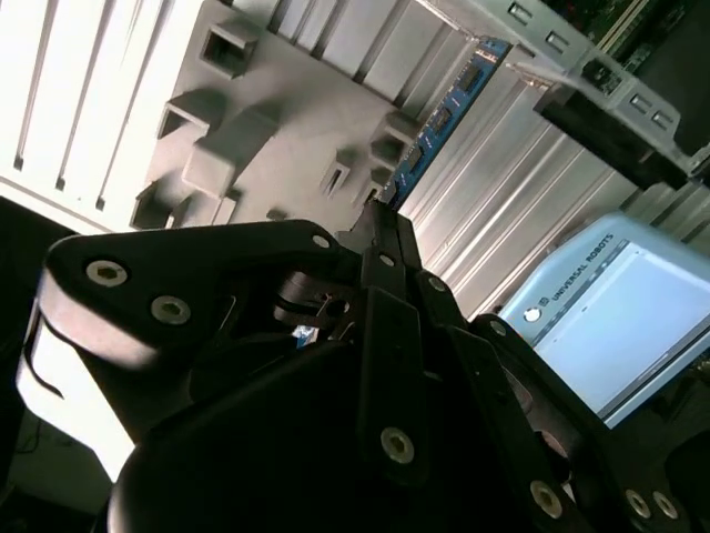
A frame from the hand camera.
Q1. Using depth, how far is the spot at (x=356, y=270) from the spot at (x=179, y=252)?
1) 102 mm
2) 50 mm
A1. 2)

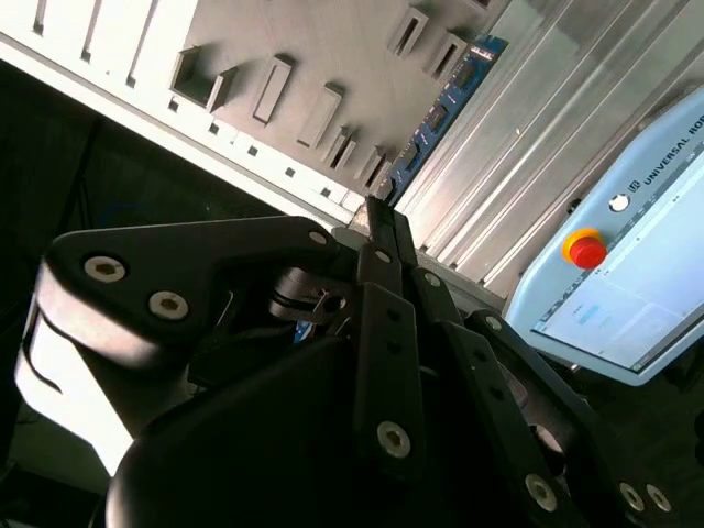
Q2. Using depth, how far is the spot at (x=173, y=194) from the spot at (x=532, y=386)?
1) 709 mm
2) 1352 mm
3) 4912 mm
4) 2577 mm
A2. 2)

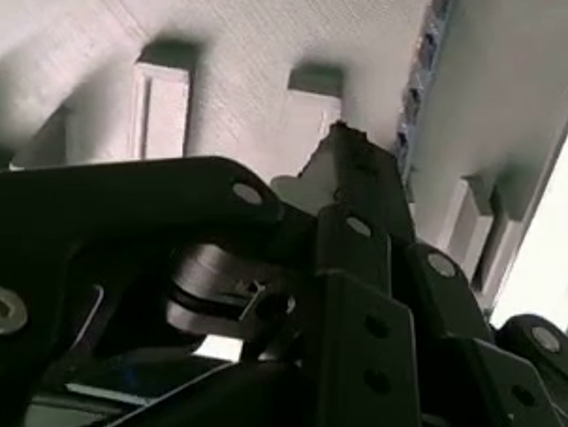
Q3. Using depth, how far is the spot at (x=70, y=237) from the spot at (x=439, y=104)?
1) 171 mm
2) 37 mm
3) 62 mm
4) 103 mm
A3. 1)

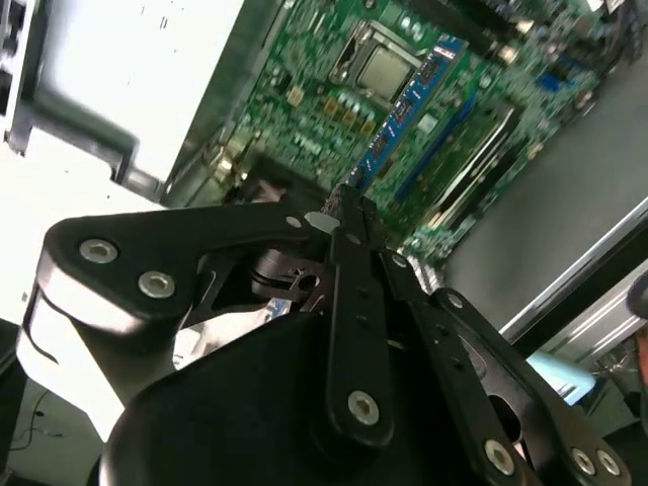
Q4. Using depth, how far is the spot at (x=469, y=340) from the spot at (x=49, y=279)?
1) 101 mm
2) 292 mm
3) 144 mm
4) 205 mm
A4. 1)

